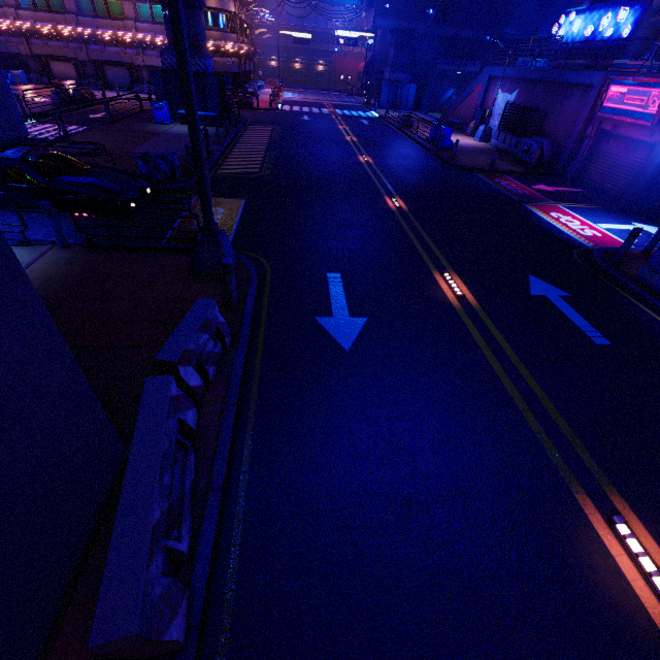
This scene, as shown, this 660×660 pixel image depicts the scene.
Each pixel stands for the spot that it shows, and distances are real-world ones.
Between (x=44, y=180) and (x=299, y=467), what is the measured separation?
10065 millimetres

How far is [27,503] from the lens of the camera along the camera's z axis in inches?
102

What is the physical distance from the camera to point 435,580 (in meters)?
3.55

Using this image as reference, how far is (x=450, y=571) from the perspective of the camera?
3.62 meters

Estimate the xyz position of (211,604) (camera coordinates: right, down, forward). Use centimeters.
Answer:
(-116, 271, 325)

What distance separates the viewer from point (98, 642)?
2.23 metres

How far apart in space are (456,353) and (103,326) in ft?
21.7

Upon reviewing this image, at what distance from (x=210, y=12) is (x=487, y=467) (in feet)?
144

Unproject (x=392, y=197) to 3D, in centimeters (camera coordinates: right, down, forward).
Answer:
(258, -547, 1363)

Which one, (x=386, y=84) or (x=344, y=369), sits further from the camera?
(x=386, y=84)

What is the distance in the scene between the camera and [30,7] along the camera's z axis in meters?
29.7

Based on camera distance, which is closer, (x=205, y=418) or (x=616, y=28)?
(x=205, y=418)

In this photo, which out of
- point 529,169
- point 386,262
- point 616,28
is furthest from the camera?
point 616,28

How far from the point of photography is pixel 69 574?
3.10m

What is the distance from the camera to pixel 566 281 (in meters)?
9.19

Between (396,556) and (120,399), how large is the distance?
4233 millimetres

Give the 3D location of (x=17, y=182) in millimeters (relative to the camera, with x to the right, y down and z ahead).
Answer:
(-8143, -3850, 8586)

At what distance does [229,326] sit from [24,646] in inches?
177

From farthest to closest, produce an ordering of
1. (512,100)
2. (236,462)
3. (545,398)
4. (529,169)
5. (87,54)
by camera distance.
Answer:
(87,54) → (512,100) → (529,169) → (545,398) → (236,462)

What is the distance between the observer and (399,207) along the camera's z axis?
12797mm

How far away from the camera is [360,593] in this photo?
3.41 metres

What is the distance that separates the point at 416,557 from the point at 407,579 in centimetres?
24

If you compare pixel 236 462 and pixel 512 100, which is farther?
pixel 512 100
